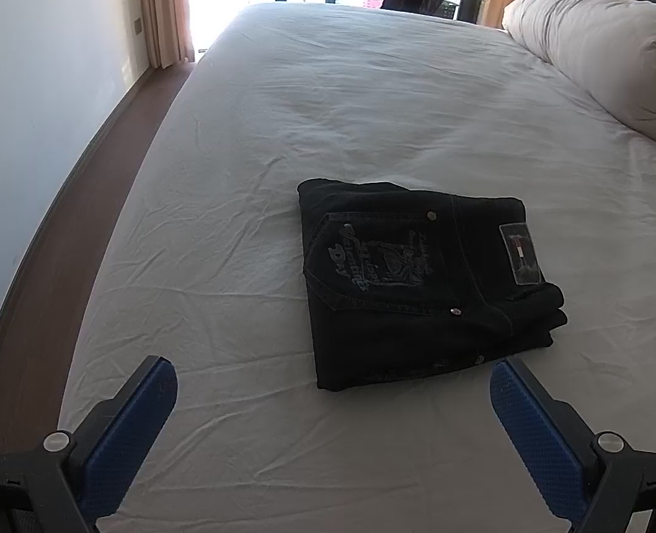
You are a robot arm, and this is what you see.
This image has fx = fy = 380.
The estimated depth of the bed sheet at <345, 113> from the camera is 56.2 cm.
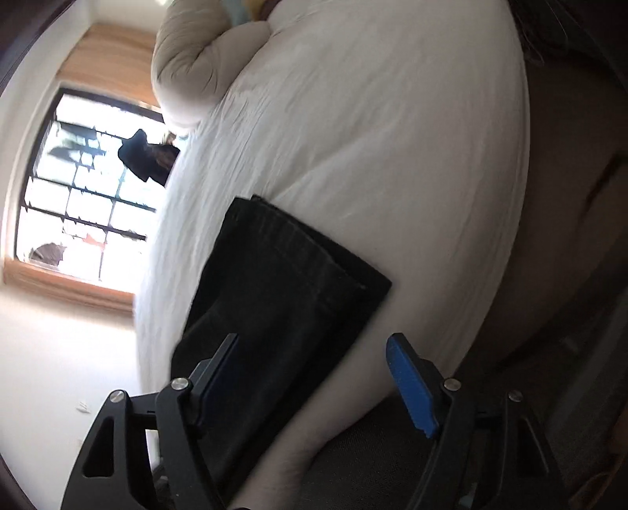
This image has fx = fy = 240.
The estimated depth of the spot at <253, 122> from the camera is 34.0 cm.
